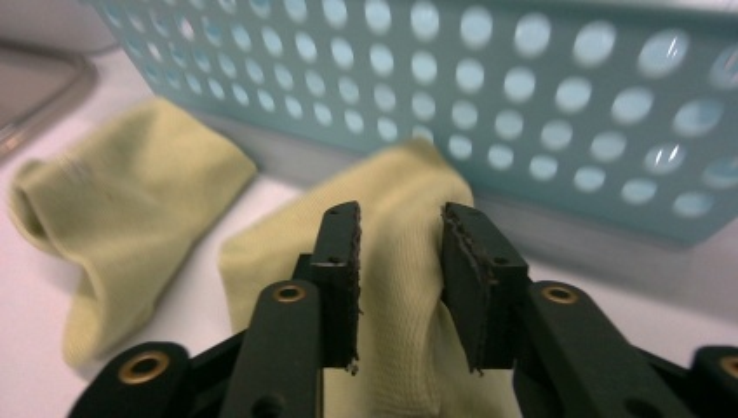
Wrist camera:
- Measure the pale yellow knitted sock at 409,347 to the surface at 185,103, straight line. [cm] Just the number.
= 18.4
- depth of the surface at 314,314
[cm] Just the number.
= 6.4
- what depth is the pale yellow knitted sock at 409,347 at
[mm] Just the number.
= 87
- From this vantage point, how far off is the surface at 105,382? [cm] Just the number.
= 5.3
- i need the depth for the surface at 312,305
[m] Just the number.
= 0.066
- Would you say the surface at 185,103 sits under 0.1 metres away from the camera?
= no
